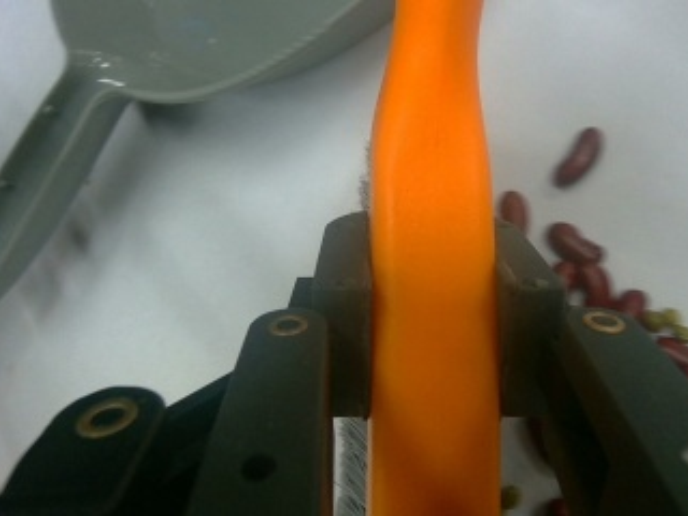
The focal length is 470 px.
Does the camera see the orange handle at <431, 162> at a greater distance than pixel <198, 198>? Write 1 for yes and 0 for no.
0
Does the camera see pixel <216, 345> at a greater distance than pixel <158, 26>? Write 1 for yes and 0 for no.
0
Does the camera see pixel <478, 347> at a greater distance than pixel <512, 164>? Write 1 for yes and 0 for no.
0
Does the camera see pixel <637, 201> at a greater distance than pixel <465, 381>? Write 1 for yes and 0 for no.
1
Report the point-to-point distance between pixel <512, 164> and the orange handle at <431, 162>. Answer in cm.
approx. 7.2 cm
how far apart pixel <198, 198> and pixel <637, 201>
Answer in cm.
approx. 15.1 cm
